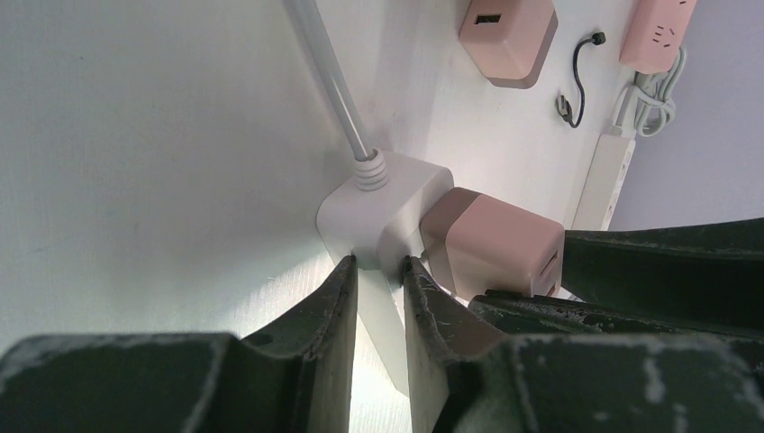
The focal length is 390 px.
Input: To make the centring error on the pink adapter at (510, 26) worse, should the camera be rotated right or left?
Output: Left
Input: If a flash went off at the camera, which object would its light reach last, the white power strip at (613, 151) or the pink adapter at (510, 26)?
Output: The white power strip
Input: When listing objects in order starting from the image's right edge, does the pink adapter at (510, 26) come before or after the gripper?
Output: Before
